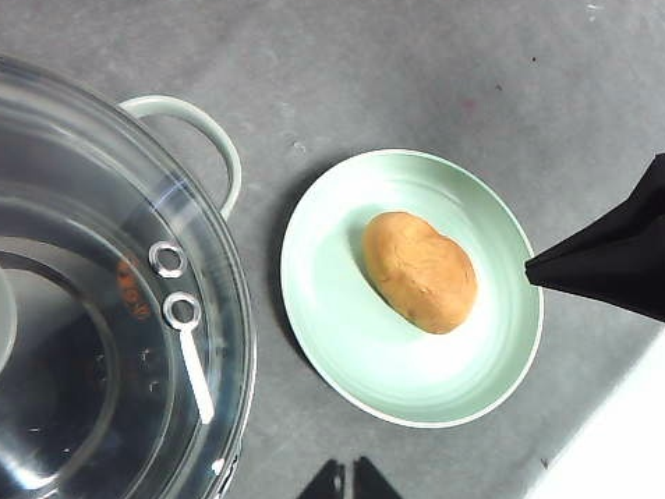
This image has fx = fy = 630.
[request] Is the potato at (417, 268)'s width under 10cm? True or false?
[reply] True.
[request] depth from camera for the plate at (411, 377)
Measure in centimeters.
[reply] Around 45.2cm.
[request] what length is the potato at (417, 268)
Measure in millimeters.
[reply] That's around 91mm.
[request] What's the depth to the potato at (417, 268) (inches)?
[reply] About 16.6in.
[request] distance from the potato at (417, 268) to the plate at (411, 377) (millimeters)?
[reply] I'd say 81mm.
